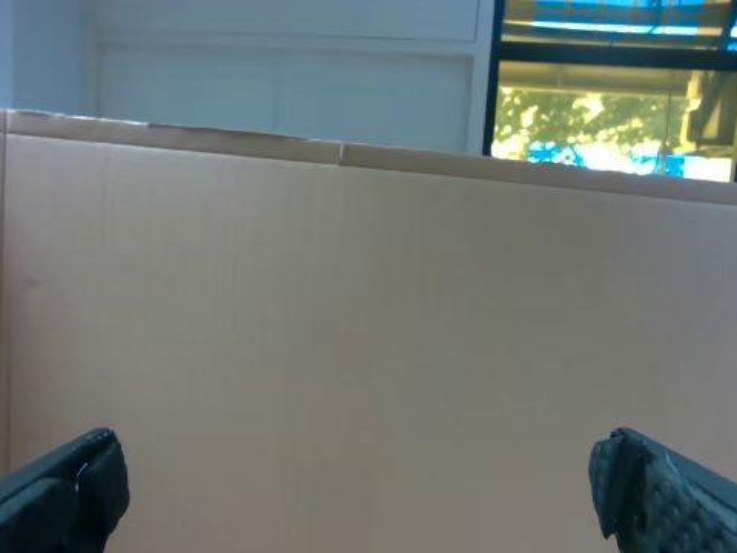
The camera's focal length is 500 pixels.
Estimate the camera's range to pixel <381, 271>. Answer in inches. Roughly is fine. Answer: Around 28 inches.
What's the z-distance of pixel <472, 68> from the camera? Answer in inches. Roughly is fine. Answer: Around 117 inches.
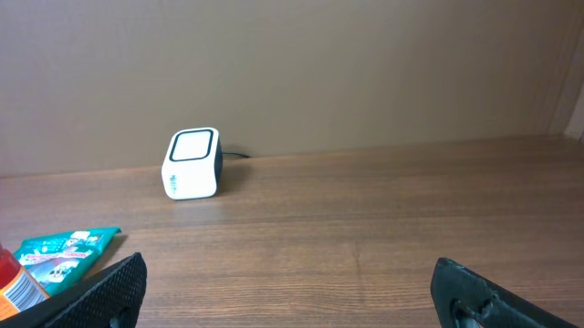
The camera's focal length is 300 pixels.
Estimate the camera's range to pixel <196, 194>. Answer in inches. Roughly is fine. Answer: Around 20 inches.
What's the z-distance of pixel <465, 148> from the camera? Answer in inches. Roughly is fine. Answer: Around 23 inches.
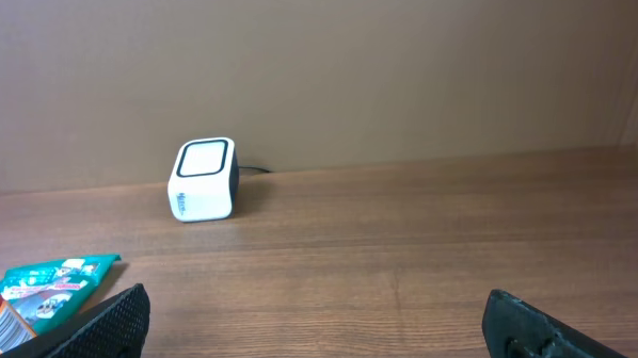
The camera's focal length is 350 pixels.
Estimate the camera's range to pixel <170, 85>. Answer in inches. Roughly is fine. Answer: Around 23 inches.
What's the z-distance of pixel <592, 62> from the camera? Answer in inches. Roughly is fine. Answer: Around 22 inches.
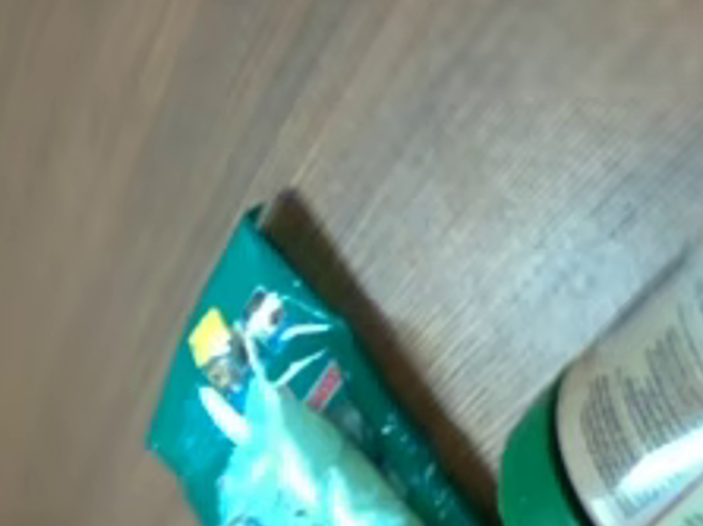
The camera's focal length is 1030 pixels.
Estimate the camera's range to pixel <420, 155>. Answer in inches. Roughly is fine. Answer: Around 11 inches.
What's the z-distance of pixel <509, 64> from the camera? Answer in inches. Roughly is fine. Answer: Around 10 inches.
